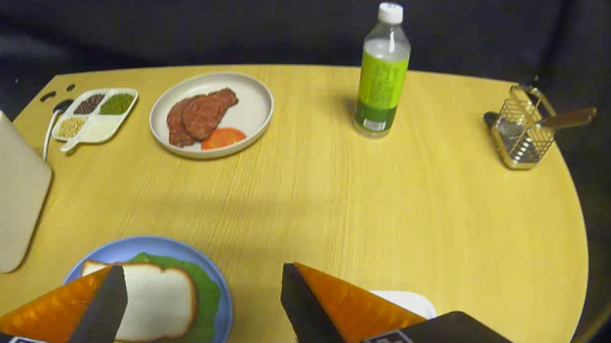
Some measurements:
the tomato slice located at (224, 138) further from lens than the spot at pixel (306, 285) yep
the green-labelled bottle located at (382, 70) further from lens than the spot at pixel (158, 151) nope
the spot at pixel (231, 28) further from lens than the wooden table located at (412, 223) yep
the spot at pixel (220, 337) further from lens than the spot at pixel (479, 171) nope
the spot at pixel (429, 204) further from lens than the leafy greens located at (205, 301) yep
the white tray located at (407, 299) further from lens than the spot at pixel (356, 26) nope
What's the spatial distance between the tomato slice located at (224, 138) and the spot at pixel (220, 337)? I'd say 30.8 cm.
